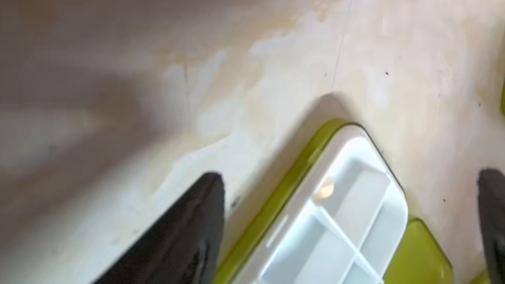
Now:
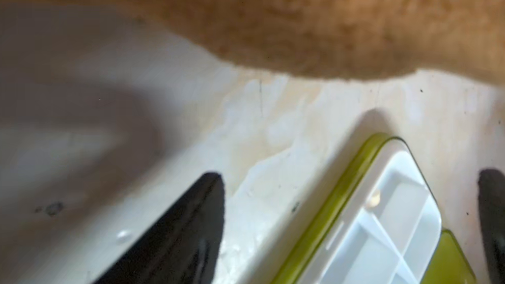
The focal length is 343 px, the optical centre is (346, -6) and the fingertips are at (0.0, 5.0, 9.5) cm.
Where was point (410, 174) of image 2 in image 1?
[370, 161]
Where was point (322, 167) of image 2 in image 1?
[267, 158]
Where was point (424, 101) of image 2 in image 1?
[390, 83]
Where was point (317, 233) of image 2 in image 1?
[259, 229]
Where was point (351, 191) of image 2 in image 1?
[298, 183]
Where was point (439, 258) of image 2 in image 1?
[407, 249]
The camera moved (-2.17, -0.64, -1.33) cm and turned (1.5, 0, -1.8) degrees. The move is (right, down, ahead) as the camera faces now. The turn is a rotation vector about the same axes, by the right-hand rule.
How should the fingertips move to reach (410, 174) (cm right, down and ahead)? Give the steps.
Same point in image 1: (370, 161)
Lens distortion: small
Without the rotation = (370, 161) rotated by (-1.5, 0, 1.8) degrees = (365, 173)
Shift in x = 365 - 410 = -45 px
Pixels from centre = 365 - 346 = 19 px
Depth = (focal length · move right - pixels from centre · move ahead) / shift = (343 · (-2.17) - 19 · (-1.33)) / (-45) = (-744.31 - (-25.27)) / (-45) = -719.04 / (-45) = 16.0 cm
Right of the camera ≈ 2.9 cm
Down from the camera ≈ 7.9 cm
From the fingertips = (right, down, depth) - fingertips = (2.9, 7.9, 16.0) - (0.0, 5.0, 9.5) = (2.9, 2.9, 6.5) cm
Between the fingers? no
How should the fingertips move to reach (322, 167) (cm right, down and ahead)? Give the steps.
Same point in image 1: (267, 158)
Lens distortion: small
Without the rotation = (267, 158) rotated by (-1.5, 0, 1.8) degrees = (261, 167)
Shift in x = 261 - 322 = -61 px
Pixels from centre = 261 - 346 = -85 px
Depth = (focal length · move right - pixels from centre · move ahead) / shift = (343 · (-2.17) - (-85) · (-1.33)) / (-61) = (-744.31 - 113.05) / (-61) = -857.36 / (-61) = 14.1 cm
Right of the camera ≈ -1.0 cm
Down from the camera ≈ 6.6 cm
From the fingertips = (right, down, depth) - fingertips = (-1.0, 6.6, 14.1) - (0.0, 5.0, 9.5) = (-1.0, 1.6, 4.6) cm
Between the fingers? no
